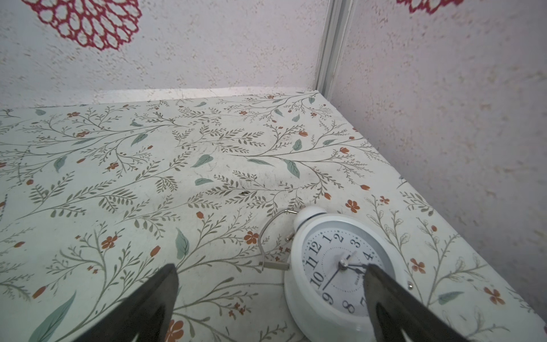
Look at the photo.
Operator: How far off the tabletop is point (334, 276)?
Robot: 3.9 centimeters
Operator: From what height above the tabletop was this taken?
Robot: 18.7 centimeters
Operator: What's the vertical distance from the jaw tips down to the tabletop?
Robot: 8.6 centimeters
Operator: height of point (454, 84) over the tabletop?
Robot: 11.2 centimeters
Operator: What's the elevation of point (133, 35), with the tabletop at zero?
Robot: 9.8 centimeters
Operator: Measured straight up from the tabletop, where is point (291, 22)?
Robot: 12.5 centimeters
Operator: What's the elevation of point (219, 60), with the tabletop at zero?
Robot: 5.4 centimeters
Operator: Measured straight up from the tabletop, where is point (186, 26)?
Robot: 11.3 centimeters
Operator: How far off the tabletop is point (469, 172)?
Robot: 4.2 centimeters
